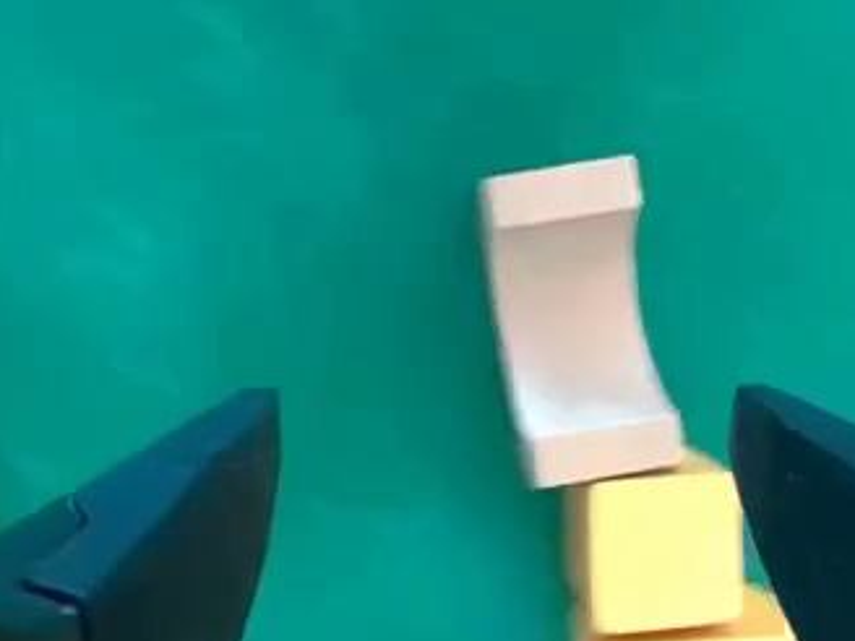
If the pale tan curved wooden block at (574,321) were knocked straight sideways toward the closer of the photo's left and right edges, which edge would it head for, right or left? right
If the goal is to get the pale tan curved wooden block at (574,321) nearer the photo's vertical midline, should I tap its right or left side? right
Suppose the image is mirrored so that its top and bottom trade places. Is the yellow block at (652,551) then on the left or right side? right
